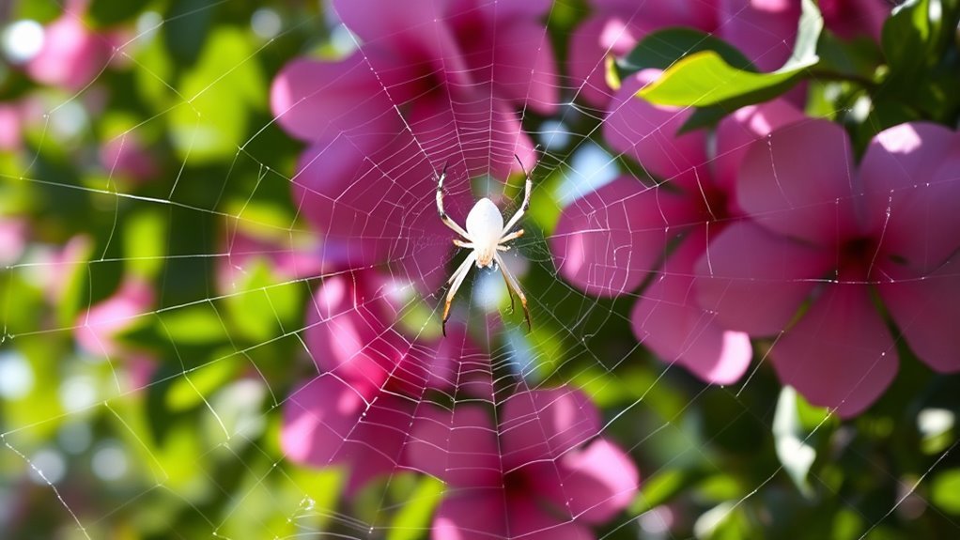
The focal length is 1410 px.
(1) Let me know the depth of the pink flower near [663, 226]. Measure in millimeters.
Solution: Roughly 317 mm.
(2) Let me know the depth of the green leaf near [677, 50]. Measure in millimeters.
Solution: Roughly 298 mm.
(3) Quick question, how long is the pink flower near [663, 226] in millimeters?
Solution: Roughly 63 mm.
